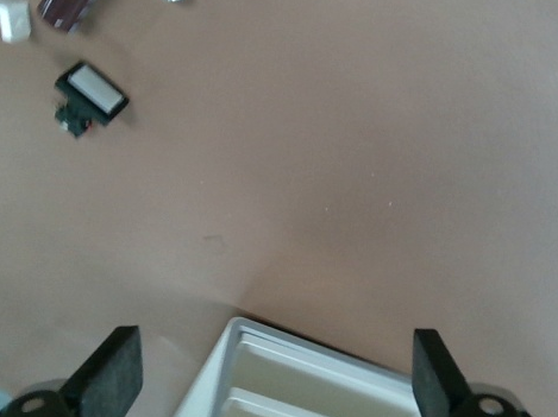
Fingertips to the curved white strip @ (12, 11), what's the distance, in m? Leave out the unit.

0.338

